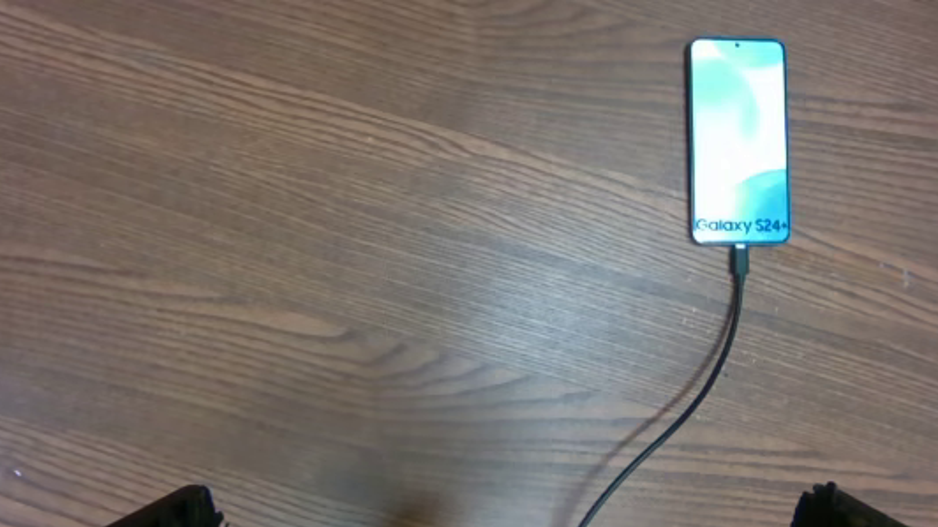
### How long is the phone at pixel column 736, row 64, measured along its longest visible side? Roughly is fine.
It comes to about 155 millimeters.

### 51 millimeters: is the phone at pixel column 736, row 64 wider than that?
Yep.

